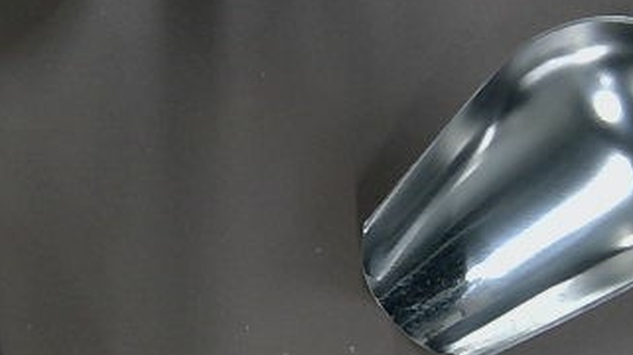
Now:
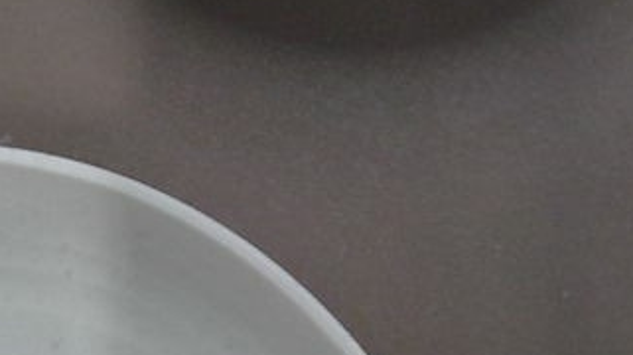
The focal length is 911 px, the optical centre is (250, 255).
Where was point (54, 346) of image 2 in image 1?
out of view
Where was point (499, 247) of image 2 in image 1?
[13, 153]
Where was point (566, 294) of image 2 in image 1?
[45, 172]
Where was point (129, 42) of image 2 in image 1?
out of view
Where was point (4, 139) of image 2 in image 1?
out of view
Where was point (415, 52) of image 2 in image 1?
out of view
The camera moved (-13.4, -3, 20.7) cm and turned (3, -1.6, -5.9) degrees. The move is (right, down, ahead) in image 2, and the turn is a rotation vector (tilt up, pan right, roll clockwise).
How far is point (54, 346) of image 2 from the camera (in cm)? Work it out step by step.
Same point in image 1: out of view, so can't triangulate
Depth by eye ≈ 18.0 cm
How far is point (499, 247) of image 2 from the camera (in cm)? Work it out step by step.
Same point in image 1: (13, 153)
Lens distortion: small
With the camera's turn undone = (13, 153) rotated by (-3, 1.6, 5.9) degrees = (50, 179)
Disparity in x = 50 - 499 = -449 px
Pixels from centre = 50 - 250 = -200 px
Depth = (focal length * move right - pixels from centre * move ahead) / disparity = (911 * (-13.4) - (-200) * 20.7) / (-449) = (-12207.4 - (-4140)) / (-449) = -8067.4 / (-449) = 18.0 cm
